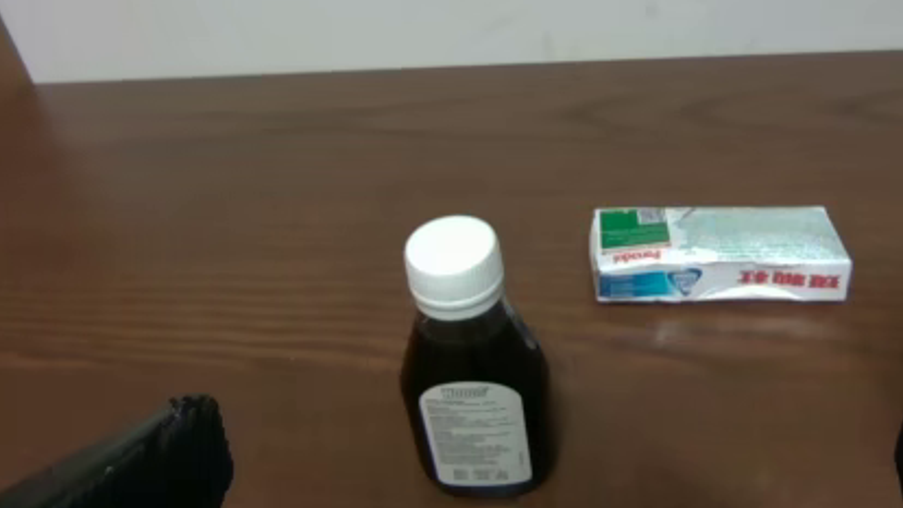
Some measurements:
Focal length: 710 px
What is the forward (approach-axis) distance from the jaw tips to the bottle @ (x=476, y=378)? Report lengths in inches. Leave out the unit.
4.3

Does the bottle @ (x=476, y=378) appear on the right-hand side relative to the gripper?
Nope.

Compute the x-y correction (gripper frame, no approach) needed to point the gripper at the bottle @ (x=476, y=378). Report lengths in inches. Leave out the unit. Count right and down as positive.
(-0.9, 3.6)

